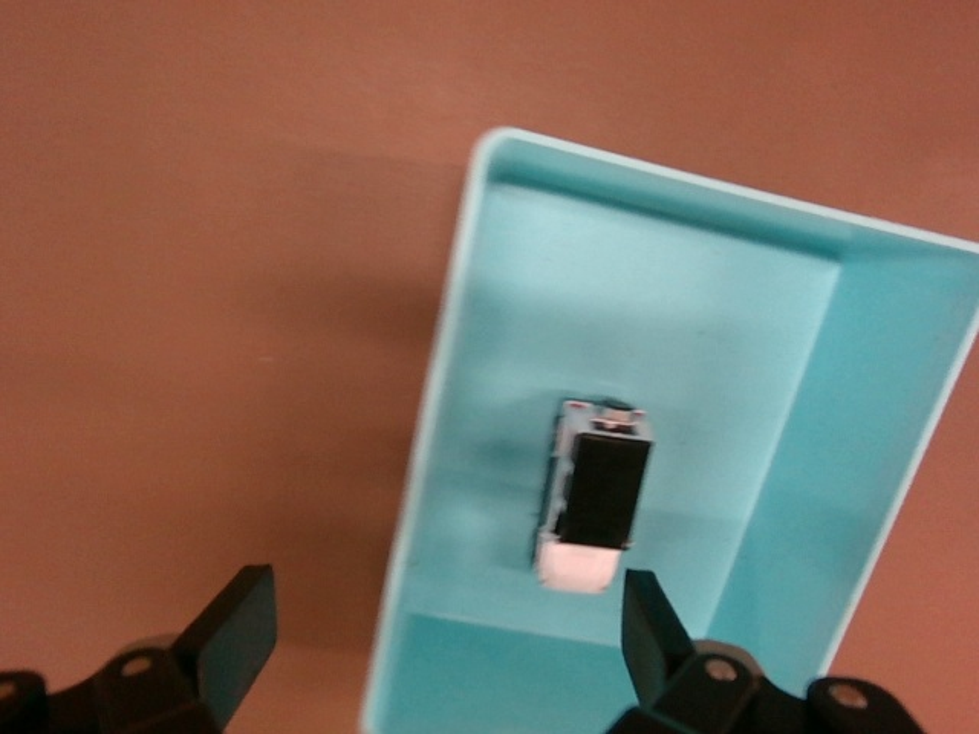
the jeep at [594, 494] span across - 5.6 centimetres
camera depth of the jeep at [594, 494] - 33.6 centimetres
